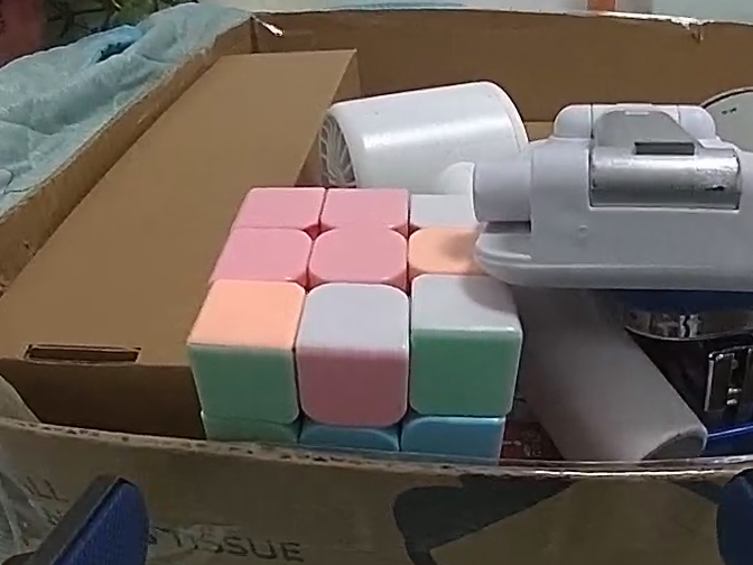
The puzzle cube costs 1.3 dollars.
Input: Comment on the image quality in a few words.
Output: Slightly soft, with fairly even lighting.
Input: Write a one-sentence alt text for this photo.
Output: A pastel puzzle cube sits in a cardboard box beside white plastic items.
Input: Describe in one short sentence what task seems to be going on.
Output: A gripper seems to be reaching toward a cardboard box of assorted items, perhaps to pick one up.
Input: Tell me how wide the pastel puzzle cube at <355, 321> is. (Unit: millimetres) A rough figure will do. Reply in plain English.
Output: For the pastel puzzle cube at <355, 321>, the width is 19 millimetres.
Input: Work out how far the thing at <606, 381> is from the camera's viewpoint. (Unit: millimetres) A rough figure will do. Reply in plain English.
Output: The range from the camera to the thing at <606, 381> is 140 millimetres.
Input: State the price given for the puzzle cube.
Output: 1.3 dollars
